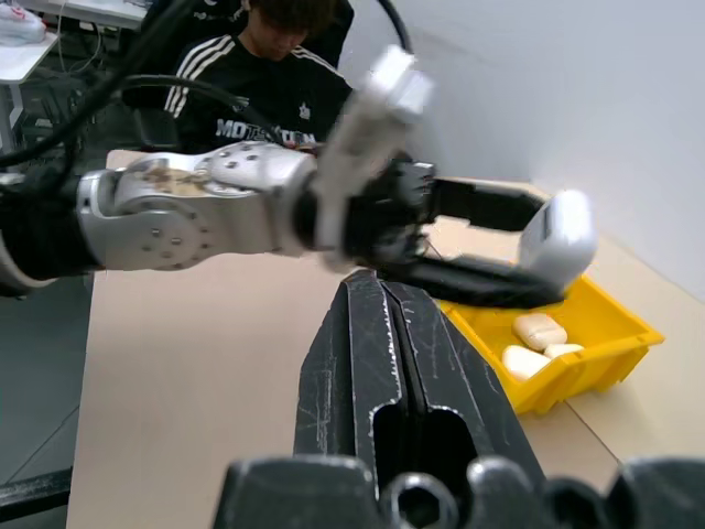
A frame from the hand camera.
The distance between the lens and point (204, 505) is 25.1 centimeters.
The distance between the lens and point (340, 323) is 7.3 centimeters.
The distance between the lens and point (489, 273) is 20.1 centimeters.
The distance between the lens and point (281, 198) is 22.8 centimeters.
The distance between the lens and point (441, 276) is 21.0 centimeters.
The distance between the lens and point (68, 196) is 23.4 centimeters.
